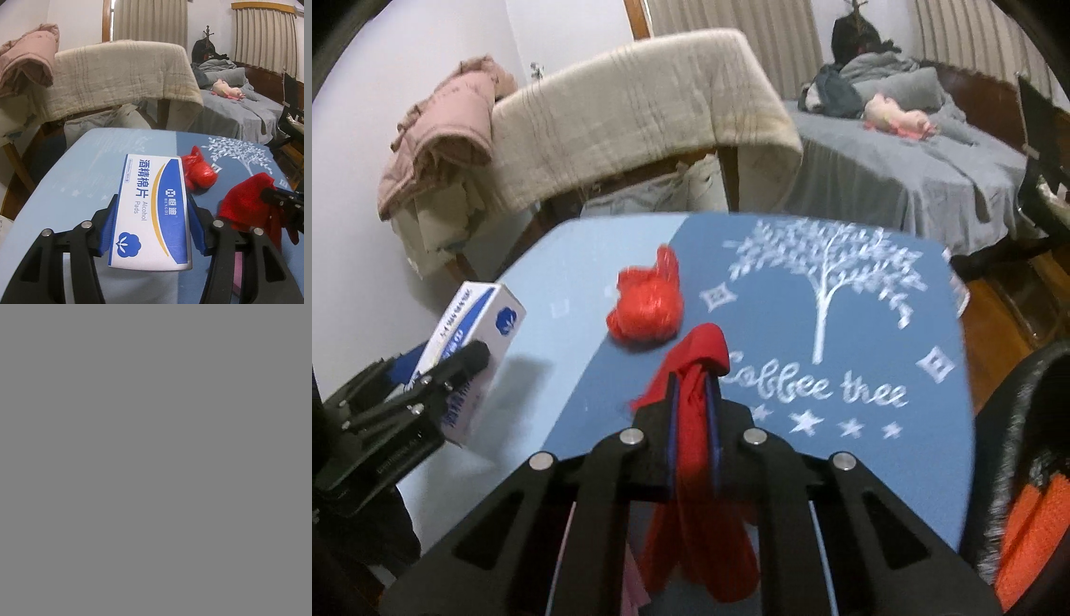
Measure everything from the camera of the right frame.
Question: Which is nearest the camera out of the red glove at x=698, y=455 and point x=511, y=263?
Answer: The red glove at x=698, y=455 is nearer.

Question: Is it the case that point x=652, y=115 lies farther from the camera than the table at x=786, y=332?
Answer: Yes

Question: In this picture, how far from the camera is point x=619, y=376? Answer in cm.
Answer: 21.2 centimeters.

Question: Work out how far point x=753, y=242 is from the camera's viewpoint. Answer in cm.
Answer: Maybe 29.7 centimeters.

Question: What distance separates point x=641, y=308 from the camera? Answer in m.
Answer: Around 0.210 meters.

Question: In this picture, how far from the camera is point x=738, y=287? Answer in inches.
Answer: I'd say 10.1 inches.

